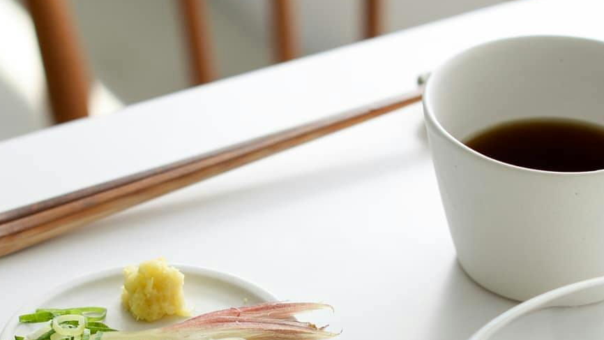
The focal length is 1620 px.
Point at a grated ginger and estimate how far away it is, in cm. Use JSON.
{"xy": [154, 291], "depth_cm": 59.5}
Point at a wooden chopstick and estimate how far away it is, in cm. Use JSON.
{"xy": [104, 201], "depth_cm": 67.0}
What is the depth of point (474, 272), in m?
0.613
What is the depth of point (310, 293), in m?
0.623
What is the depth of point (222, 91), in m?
0.773
